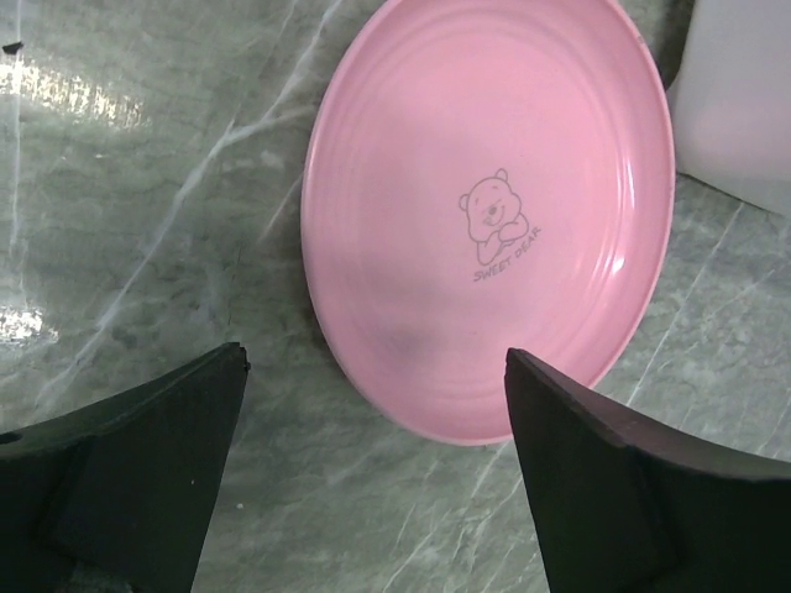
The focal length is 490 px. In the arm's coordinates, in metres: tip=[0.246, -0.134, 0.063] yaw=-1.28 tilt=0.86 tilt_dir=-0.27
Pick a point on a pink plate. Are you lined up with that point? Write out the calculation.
Pink plate: pixel (487, 194)
Spot straight below the gripper: (339, 338)
Gap right in the image ≈ 0.087 m
Gap up in the image ≈ 0.052 m
Image right, in the arm's axes = (cos(yaw), sin(yaw)) = (cos(-1.28), sin(-1.28)) = (0.287, -0.958)
Image up, in the arm's axes = (-sin(yaw), cos(yaw)) = (0.958, 0.287)
Move = gap right × image right + gap up × image up = 0.087 × (0.287, -0.958) + 0.052 × (0.958, 0.287) = (0.075, -0.068) m
New position = tip + move = (0.246, -0.134) + (0.075, -0.068) = (0.321, -0.202) m
Distance to move = √(0.075² + (-0.068)²) = 0.101 m
Lined up (within 0.02 m)? 0.101 ≥ 0.02, so no
